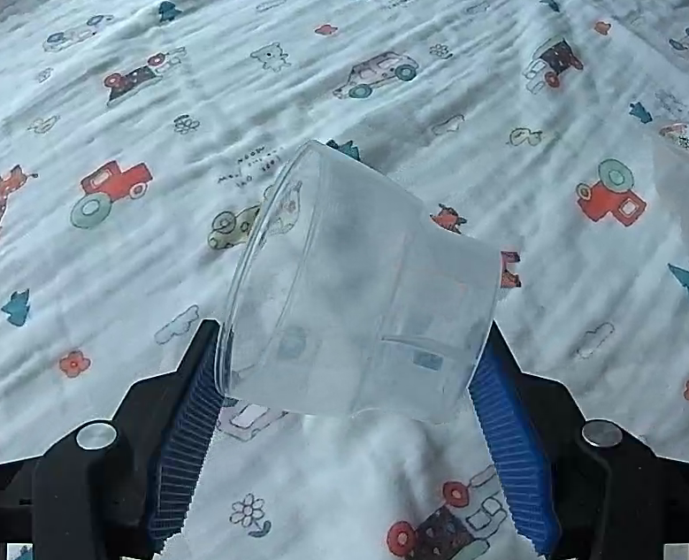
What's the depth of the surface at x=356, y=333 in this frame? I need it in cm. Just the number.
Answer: 11
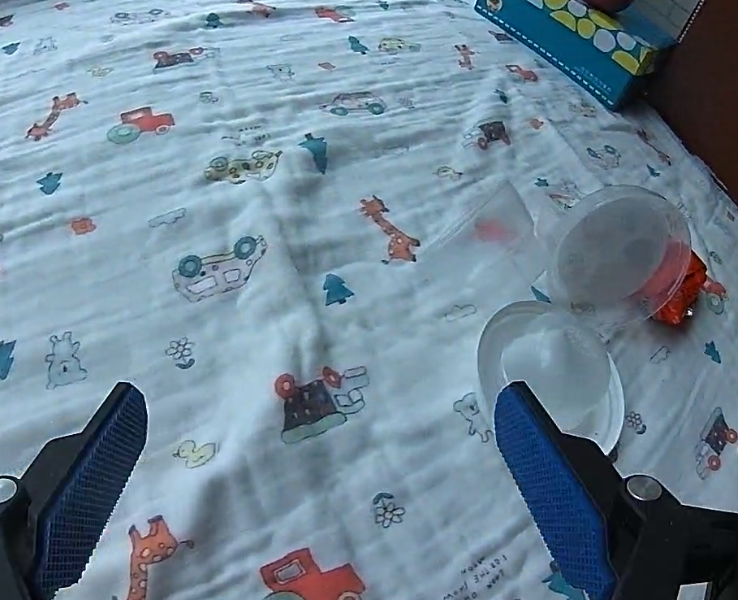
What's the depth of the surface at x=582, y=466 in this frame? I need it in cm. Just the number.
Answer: 8
